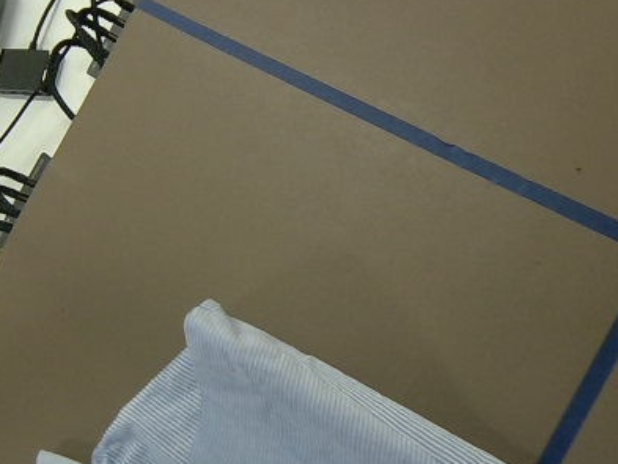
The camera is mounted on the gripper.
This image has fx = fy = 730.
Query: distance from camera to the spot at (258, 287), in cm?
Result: 45.1 centimeters
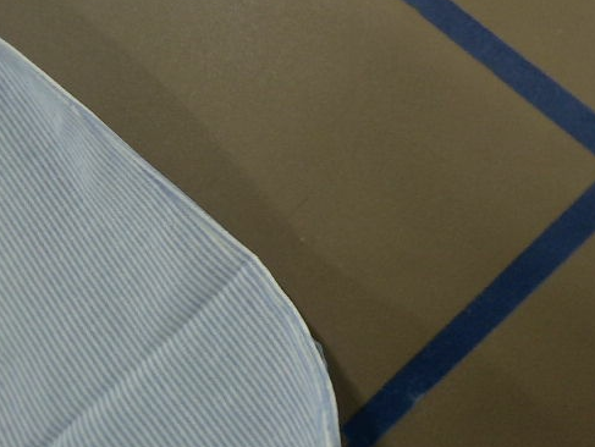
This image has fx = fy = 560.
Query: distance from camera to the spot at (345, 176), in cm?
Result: 19.1 centimeters
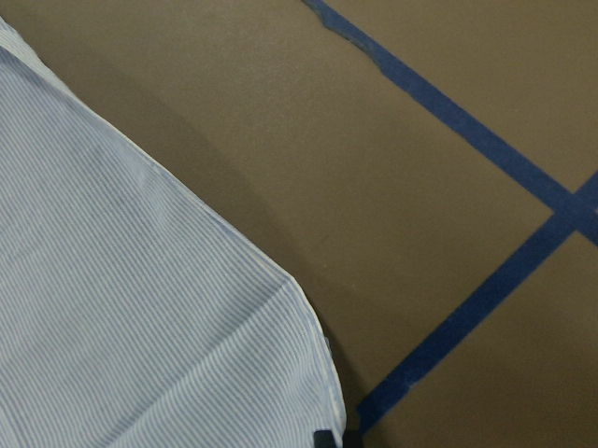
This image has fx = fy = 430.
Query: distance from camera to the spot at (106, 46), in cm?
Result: 25.4 centimeters
